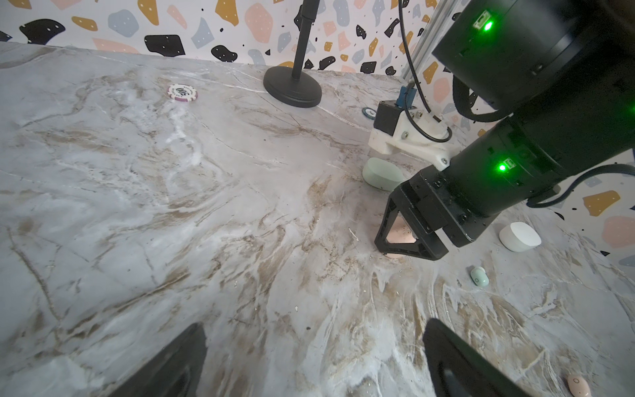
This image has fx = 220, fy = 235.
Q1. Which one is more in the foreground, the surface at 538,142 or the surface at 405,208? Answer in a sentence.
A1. I'd say the surface at 538,142.

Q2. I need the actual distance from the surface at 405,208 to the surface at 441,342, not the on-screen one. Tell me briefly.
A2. 126mm or so.

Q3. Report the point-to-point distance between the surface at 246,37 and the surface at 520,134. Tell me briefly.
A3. Looks like 487mm.

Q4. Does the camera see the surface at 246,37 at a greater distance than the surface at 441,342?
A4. yes

